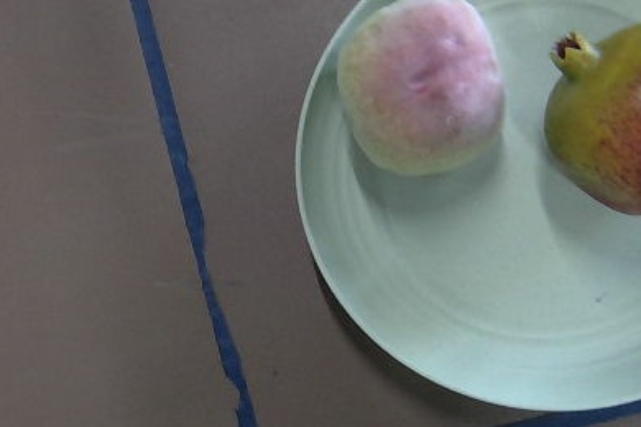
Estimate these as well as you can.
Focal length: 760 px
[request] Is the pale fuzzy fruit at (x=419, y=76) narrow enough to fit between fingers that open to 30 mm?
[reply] no
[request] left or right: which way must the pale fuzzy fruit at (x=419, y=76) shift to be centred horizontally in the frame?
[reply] left
